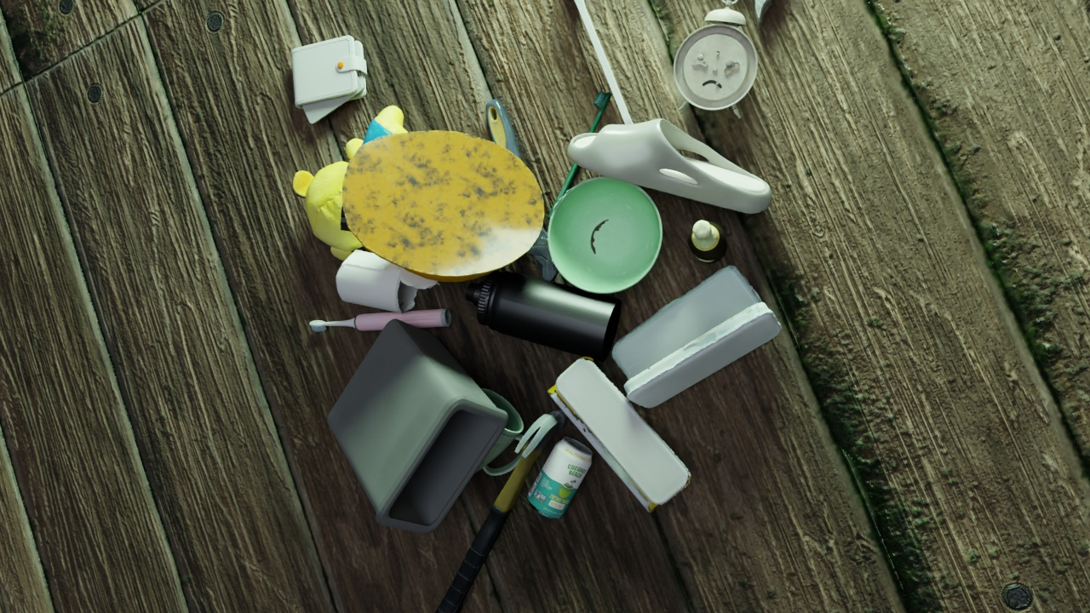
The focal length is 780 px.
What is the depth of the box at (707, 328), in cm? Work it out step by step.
Opposite edges: (624, 388), (760, 297)
Actual size across the line of sight ≈ 21.2 cm
Size in pixels = √((760 - 624)² + (388 - 297)²) = 164 px
Distance from the camera = focal length · actual size / size in pixels = 780 · 21.2 / 164 = 100.8 cm
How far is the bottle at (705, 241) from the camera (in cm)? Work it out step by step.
Opposite edges: (707, 220), (707, 262)
Actual size across the line of sight ≈ 5.1 cm
Size in pixels = 262 - 220 = 42 px
Distance from the camera = focal length · actual size / size in pixels = 780 · 5.1 / 42 = 94.7 cm
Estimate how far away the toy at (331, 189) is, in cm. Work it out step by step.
Opposite edges: (293, 191), (403, 111)
Actual size across the line of sight ≈ 19.5 cm
Size in pixels = √((403 - 293)² + (191 - 111)²) = 136 px
Distance from the camera = focal length · actual size / size in pixels = 780 · 19.5 / 136 = 111.8 cm
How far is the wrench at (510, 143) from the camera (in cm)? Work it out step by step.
Opposite edges: (491, 99), (550, 281)
Actual size across the line of sight ≈ 26.7 cm
Size in pixels = √((550 - 491)² + (281 - 99)²) = 191 px
Distance from the camera = focal length · actual size / size in pixels = 780 · 26.7 / 191 = 109.0 cm
